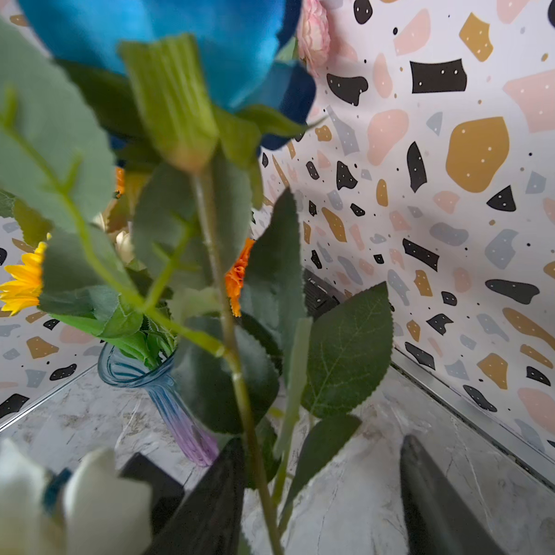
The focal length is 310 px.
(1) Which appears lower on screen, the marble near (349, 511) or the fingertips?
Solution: the marble near (349, 511)
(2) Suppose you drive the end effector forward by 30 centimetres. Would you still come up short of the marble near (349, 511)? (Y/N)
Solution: N
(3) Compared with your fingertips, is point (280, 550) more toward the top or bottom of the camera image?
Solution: bottom
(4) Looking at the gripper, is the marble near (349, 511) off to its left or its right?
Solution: right
